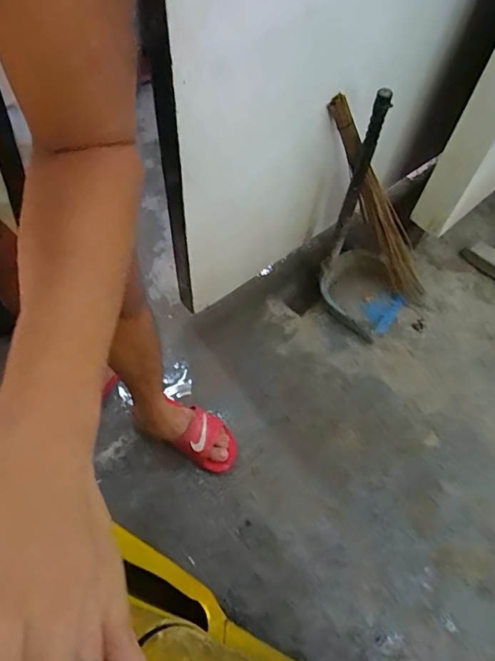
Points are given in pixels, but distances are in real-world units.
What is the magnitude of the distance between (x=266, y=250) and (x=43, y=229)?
943 mm

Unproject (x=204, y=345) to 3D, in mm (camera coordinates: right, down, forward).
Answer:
(-112, 38, 1199)

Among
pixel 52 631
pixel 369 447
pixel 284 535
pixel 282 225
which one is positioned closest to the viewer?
pixel 52 631

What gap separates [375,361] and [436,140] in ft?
1.963

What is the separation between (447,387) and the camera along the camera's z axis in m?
1.170

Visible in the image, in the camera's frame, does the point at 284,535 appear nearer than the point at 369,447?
Yes

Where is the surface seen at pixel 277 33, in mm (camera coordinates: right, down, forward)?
(66, -664, 1037)

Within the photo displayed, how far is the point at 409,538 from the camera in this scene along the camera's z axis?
97.7cm

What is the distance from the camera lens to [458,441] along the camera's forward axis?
1.094 metres

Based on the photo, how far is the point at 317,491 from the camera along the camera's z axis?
1041 millimetres

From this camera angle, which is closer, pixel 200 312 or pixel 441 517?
pixel 441 517

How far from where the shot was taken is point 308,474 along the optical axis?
106.6 cm

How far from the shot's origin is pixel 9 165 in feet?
1.632

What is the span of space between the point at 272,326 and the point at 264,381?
0.506 ft

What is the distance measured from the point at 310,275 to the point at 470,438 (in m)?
0.568

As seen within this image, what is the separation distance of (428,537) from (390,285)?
648mm

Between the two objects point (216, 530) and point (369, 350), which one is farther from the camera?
point (369, 350)

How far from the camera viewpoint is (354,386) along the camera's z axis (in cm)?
117.0

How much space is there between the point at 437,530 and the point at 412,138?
100.0cm

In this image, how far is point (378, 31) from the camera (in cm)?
93.0

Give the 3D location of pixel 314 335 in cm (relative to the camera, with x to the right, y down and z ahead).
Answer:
(18.0, 1.2, 123.6)

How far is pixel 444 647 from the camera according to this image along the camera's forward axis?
87.9 centimetres

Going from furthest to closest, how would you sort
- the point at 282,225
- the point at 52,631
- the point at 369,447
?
the point at 282,225 > the point at 369,447 > the point at 52,631
